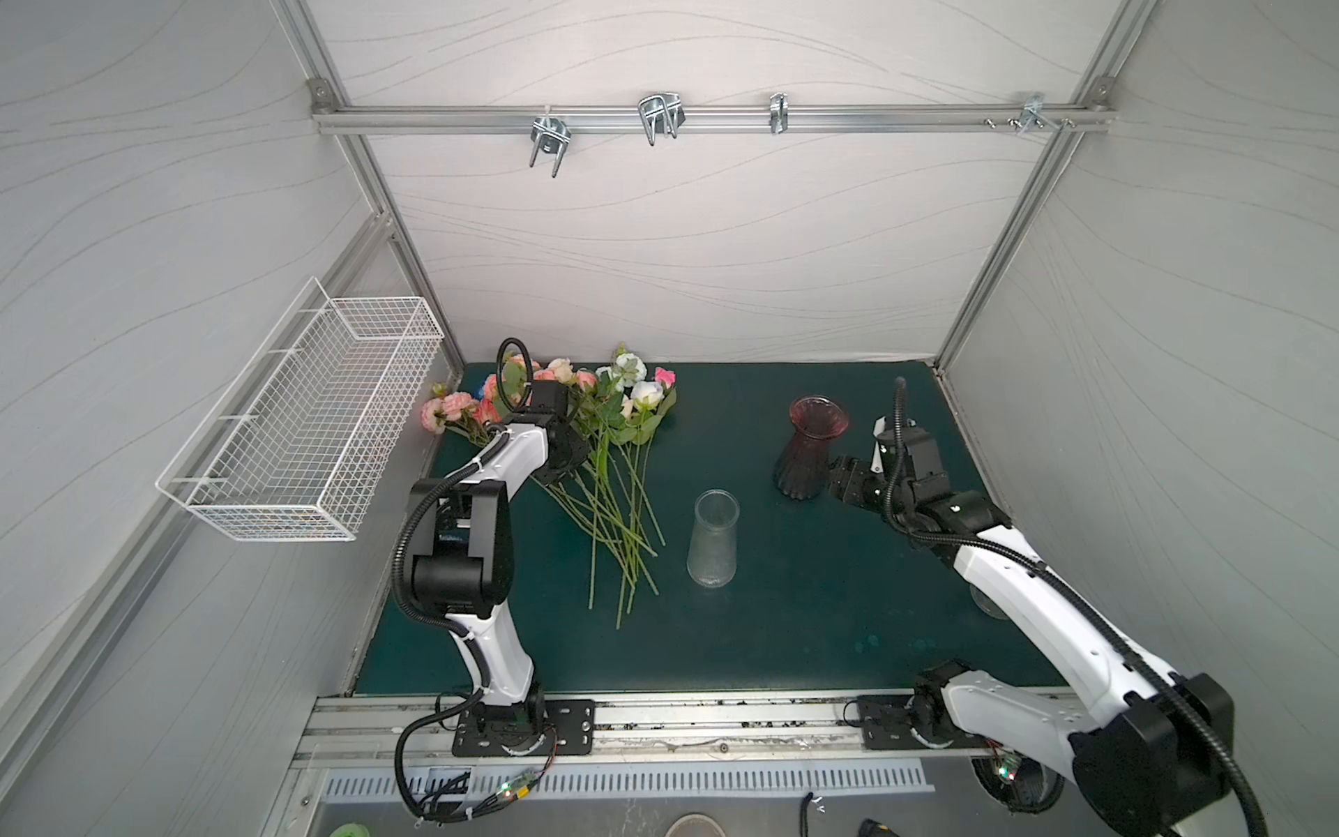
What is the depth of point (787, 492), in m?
0.989
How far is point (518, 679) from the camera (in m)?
0.635
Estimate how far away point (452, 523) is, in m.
0.549
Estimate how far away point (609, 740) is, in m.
0.744
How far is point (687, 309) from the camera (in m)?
1.157
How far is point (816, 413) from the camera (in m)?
0.907
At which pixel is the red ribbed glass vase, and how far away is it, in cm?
(803, 477), 95.0 cm
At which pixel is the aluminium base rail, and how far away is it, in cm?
(678, 725), 76.4 cm
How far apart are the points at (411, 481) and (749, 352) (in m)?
0.880
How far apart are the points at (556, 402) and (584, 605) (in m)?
0.349
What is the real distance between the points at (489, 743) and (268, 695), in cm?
29.8
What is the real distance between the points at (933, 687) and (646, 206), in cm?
89.6
